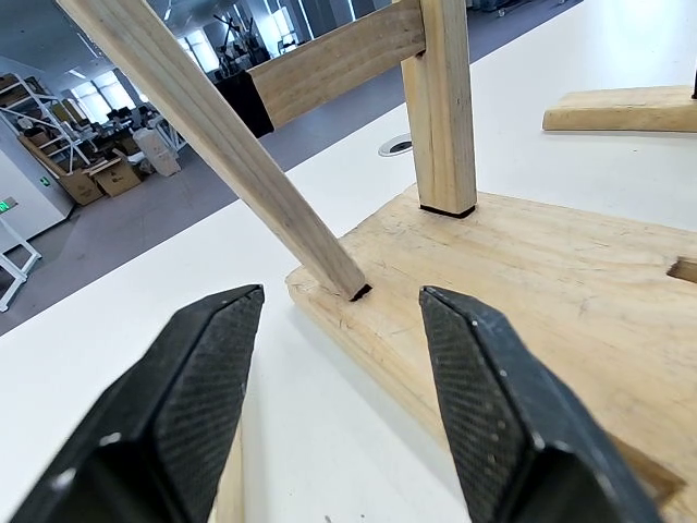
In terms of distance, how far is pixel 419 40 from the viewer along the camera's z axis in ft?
0.555

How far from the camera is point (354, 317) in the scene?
176 millimetres

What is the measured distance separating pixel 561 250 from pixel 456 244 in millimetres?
51

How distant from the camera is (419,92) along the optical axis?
0.187 metres

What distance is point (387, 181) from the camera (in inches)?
13.77

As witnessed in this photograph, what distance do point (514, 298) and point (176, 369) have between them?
140 mm

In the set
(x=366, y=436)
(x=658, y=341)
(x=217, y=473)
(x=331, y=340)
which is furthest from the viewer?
(x=331, y=340)

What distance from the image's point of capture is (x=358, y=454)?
150 millimetres

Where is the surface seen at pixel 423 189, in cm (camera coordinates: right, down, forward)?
(5.1, -6.1, 22.3)

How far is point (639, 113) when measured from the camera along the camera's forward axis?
0.843ft

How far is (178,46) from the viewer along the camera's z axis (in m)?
0.112

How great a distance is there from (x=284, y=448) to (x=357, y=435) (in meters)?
0.038

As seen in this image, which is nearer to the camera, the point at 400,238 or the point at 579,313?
the point at 579,313

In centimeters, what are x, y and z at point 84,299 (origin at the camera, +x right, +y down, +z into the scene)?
(-31.1, 2.4, 38.9)

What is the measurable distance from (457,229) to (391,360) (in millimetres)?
99

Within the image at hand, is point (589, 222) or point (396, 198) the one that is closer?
point (589, 222)

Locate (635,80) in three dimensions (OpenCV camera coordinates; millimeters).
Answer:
(286, -197, 324)

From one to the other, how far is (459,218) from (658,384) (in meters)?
0.131

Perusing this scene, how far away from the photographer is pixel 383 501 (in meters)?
0.132

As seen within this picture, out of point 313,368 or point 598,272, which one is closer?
point 598,272

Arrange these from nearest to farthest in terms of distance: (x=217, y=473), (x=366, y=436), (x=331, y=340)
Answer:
(x=217, y=473) < (x=366, y=436) < (x=331, y=340)

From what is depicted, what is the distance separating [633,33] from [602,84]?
0.175 meters

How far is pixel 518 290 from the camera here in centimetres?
15.2
